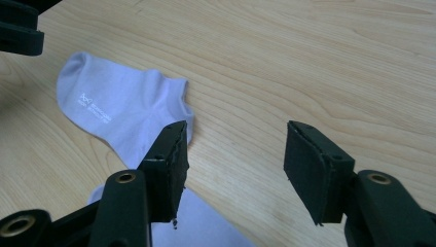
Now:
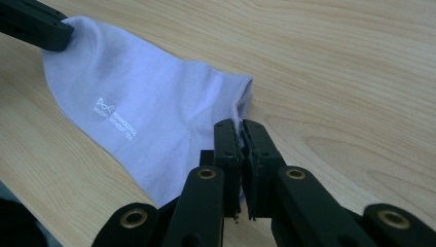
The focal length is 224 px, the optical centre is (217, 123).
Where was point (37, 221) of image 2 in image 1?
out of view
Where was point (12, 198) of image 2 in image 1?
out of view
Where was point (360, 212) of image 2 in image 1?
out of view
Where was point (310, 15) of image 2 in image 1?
[381, 158]
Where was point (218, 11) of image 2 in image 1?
[269, 143]
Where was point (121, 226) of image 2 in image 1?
on the gripper
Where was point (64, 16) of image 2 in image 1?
moved
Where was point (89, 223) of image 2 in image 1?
out of view
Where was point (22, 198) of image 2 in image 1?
out of view
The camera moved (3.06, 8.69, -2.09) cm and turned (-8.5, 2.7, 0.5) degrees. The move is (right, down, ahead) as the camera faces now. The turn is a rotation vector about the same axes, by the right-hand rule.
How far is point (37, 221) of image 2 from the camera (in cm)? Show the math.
Same point in image 1: out of view, so can't triangulate
Depth by eye ≈ 14.3 cm
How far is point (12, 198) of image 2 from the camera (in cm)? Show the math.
Same point in image 1: out of view, so can't triangulate
Depth by eye ≈ 15.4 cm
